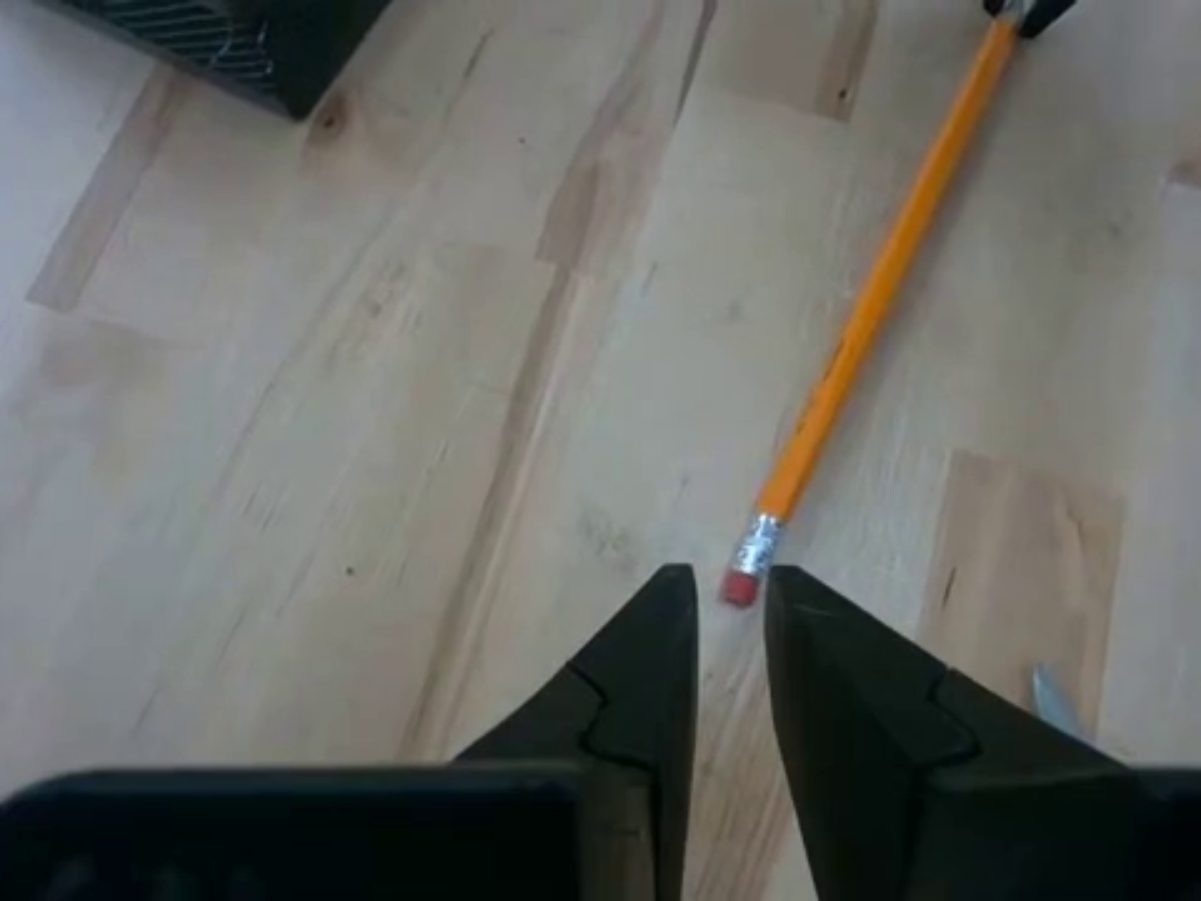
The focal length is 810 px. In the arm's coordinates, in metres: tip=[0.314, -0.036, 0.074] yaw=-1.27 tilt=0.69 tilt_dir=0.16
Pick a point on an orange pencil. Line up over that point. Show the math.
Orange pencil: pixel (794, 466)
Spot straight below the gripper: (664, 659)
Gap right in the picture ≈ 0.032 m
Gap up in the picture ≈ 0.045 m
Picture right, in the arm's axes = (cos(yaw), sin(yaw)) = (cos(-1.27), sin(-1.27)) = (0.296, -0.955)
Picture up, in the arm's axes = (-sin(yaw), cos(yaw)) = (0.955, 0.296)
Move = gap right · picture right + gap up · picture up = 0.032 · (0.296, -0.955) + 0.045 · (0.955, 0.296) = (0.052, -0.017) m
Goal = tip + move = (0.314, -0.036) + (0.052, -0.017) = (0.366, -0.053) m
Distance to move = √(0.052² + (-0.017)²) = 0.055 m
Lined up already (within 0.02 m)? 0.055 ≥ 0.02, so no
